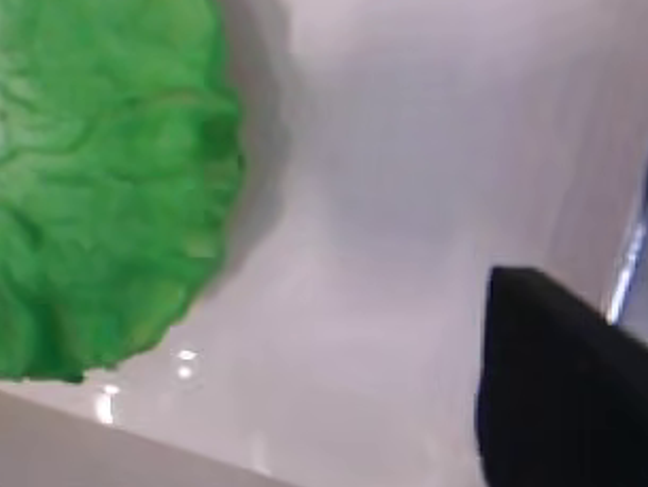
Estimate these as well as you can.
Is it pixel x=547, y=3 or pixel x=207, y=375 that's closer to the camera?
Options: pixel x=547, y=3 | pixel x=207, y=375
pixel x=547, y=3
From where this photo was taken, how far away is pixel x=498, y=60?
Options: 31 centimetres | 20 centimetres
20 centimetres
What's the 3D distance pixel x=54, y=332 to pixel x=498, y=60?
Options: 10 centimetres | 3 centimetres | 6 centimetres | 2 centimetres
10 centimetres
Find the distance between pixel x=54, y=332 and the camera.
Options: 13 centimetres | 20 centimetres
20 centimetres
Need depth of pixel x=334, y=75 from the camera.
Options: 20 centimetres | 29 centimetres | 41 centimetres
20 centimetres
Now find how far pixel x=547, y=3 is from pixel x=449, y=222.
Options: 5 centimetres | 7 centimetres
5 centimetres
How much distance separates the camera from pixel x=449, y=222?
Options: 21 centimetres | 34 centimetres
21 centimetres
